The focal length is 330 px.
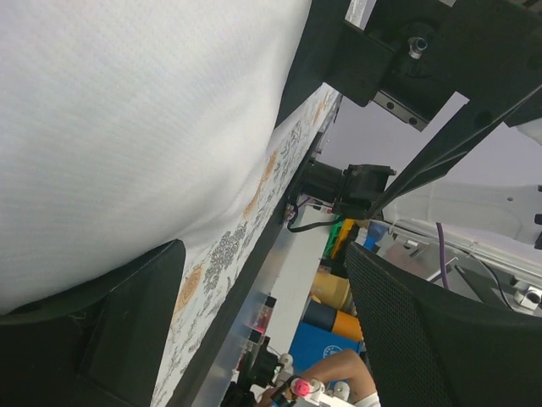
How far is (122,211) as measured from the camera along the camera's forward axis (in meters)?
0.10

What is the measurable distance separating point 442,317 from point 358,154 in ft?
2.69

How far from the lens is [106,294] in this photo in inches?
3.24

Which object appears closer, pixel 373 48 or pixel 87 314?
pixel 87 314

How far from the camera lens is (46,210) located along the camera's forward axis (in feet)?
0.23

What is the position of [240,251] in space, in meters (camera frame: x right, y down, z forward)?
(-0.023, 0.044, 0.331)

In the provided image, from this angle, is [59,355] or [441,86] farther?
[441,86]

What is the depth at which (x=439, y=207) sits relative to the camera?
0.47 m

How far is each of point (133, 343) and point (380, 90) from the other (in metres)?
0.23

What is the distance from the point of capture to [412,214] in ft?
1.62

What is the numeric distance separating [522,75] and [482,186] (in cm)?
32.9

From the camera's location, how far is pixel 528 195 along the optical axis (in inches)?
16.44

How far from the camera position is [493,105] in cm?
17.3

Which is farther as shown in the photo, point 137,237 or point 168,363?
point 168,363

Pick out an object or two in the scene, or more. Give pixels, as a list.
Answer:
- white cloth [128,127]

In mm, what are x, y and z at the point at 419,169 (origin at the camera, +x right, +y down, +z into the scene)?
(90, -22, 192)

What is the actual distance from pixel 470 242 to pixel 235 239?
808 mm

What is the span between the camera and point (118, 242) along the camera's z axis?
0.329 ft
